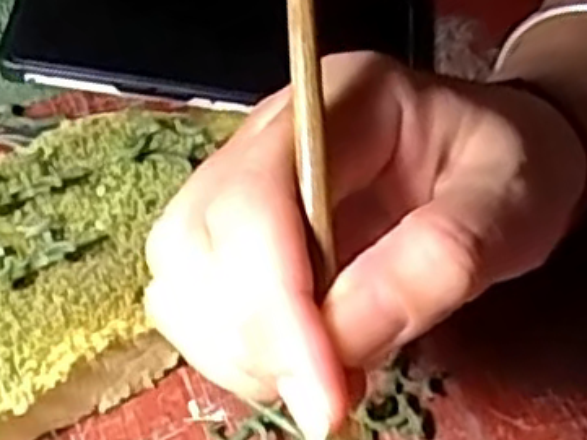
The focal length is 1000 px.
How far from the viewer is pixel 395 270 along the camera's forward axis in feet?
0.653

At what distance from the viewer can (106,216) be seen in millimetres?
321

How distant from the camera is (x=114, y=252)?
311mm

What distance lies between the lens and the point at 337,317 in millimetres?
197

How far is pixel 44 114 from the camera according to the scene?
0.401 metres

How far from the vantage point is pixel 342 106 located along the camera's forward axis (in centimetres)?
21.8

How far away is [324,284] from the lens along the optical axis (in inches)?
7.96

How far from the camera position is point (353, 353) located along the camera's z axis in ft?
0.650

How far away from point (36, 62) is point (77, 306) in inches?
4.68

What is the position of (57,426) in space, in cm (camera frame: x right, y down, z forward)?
(-7.5, 6.6, 31.5)

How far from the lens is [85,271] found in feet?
0.999

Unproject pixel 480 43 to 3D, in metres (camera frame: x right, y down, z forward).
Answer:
(0.078, -0.074, 0.422)

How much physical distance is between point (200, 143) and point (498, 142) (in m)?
0.140

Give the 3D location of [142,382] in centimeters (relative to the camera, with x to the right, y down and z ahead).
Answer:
(-4.9, 5.3, 32.2)
